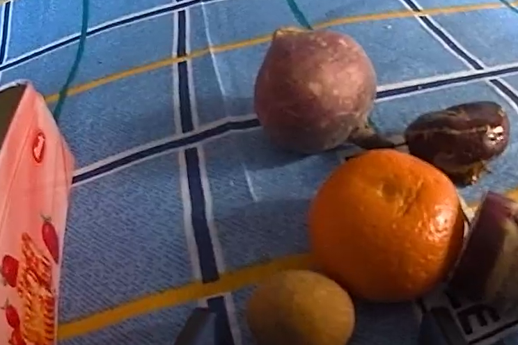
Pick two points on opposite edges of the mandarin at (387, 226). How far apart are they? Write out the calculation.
Physical span ≈ 4.3 cm
Edges: (325, 181), (449, 271)
Apparent span = sqrt((449 - 325)^2 + (271 - 181)^2) = 153 px
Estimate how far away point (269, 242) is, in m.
0.143
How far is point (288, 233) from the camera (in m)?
0.145
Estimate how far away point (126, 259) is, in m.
0.142
